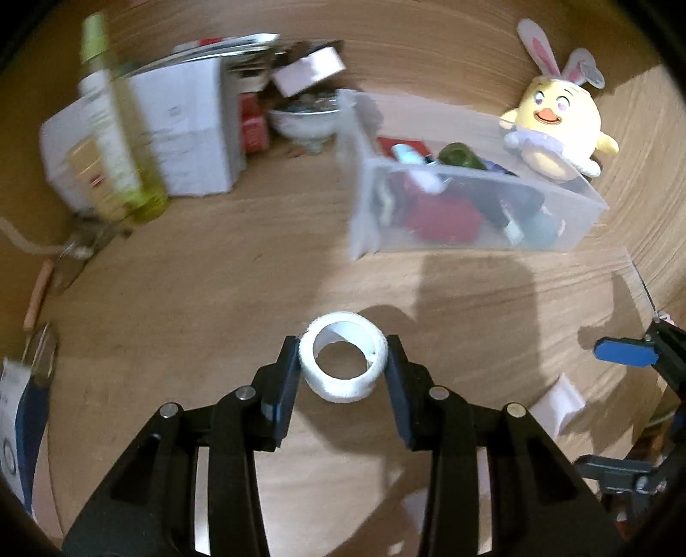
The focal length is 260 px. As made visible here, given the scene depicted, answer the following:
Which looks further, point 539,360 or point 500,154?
point 500,154

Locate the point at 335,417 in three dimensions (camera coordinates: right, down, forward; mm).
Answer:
(-3, 73, 123)

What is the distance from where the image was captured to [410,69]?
0.280 metres

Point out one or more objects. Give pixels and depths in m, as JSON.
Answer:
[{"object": "wooden table", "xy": [193, 279], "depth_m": 0.168}]

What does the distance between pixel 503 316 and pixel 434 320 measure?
5.7 centimetres

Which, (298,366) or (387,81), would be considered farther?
(387,81)

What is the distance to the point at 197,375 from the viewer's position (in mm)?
129

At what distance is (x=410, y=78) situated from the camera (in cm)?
29.2

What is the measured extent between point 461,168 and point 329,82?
267mm

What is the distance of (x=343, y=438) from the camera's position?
116mm

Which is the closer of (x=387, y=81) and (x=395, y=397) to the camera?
(x=395, y=397)

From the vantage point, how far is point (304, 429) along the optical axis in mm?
118

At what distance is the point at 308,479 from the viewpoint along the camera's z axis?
0.333ft

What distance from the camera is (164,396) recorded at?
11.8 cm

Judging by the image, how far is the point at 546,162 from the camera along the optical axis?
276 mm

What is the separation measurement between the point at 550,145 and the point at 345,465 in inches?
16.41

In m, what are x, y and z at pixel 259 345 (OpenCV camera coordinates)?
(-0.048, 0.040, 0.144)
